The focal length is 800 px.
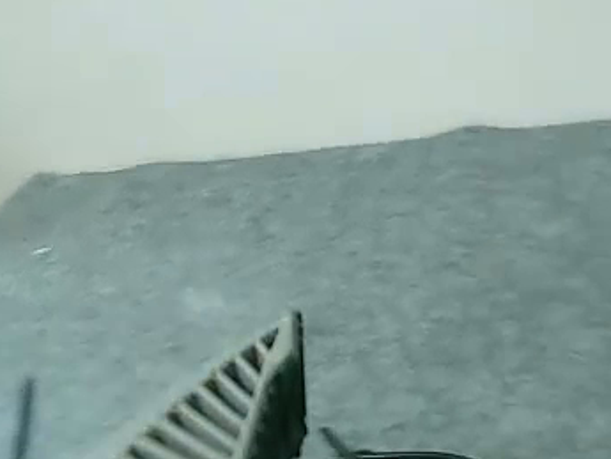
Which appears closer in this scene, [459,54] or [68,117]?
[459,54]

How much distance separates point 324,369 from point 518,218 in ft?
0.48

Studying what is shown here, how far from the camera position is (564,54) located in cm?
50.6

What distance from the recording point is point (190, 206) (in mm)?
598

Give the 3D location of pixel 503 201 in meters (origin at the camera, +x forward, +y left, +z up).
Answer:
(0.481, -0.121, 0.017)

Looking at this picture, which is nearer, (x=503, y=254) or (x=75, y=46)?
(x=503, y=254)

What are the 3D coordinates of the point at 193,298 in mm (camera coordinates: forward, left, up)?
(505, 68, -42)

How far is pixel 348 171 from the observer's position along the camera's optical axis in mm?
566

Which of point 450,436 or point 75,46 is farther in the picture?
point 75,46

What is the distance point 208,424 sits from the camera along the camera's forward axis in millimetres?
100

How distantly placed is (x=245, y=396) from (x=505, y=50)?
455mm

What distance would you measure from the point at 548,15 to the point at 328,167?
0.19 metres

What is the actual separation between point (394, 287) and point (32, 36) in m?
0.34

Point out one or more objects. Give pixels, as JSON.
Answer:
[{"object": "black cord", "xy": [436, 458]}]

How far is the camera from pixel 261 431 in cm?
9.9

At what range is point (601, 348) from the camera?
14.46 inches

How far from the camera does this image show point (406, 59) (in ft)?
1.76

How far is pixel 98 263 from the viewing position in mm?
576
